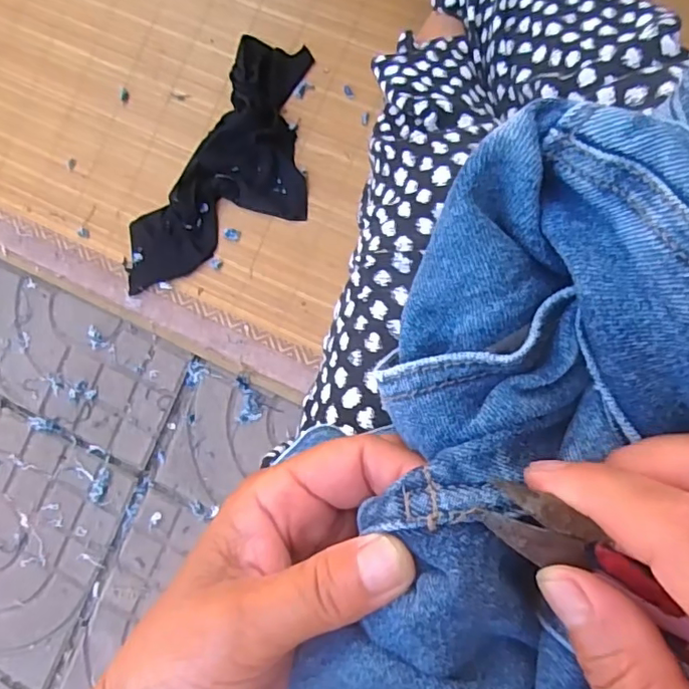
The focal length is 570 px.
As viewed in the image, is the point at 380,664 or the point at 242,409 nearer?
the point at 380,664

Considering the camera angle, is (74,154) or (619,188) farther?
(74,154)

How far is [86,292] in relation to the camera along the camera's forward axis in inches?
27.19

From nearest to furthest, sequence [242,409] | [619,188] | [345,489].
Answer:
[619,188]
[345,489]
[242,409]

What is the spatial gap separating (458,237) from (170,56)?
65.5cm

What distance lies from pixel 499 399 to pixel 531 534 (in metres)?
0.04

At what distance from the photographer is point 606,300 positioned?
5.97 inches

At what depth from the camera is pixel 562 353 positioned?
168mm

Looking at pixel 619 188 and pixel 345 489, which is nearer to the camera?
pixel 619 188

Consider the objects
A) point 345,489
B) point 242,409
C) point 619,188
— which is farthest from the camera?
point 242,409

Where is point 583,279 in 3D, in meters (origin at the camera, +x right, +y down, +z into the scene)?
(0.064, -0.017, 0.154)

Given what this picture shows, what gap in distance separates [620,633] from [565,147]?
126 mm

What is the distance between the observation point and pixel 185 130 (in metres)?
0.68

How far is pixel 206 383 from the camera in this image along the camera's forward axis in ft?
2.20

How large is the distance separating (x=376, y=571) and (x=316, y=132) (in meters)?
0.58

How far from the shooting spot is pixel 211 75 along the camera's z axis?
0.67 metres

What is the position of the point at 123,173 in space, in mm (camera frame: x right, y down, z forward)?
(-267, -207, 689)

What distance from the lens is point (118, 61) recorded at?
27.35 inches

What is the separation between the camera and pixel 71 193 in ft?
2.29

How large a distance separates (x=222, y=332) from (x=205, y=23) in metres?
0.37

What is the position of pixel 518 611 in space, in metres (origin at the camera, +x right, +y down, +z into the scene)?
(0.051, 0.077, 0.166)

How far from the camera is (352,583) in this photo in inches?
6.45

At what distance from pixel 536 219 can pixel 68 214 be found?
0.67 meters
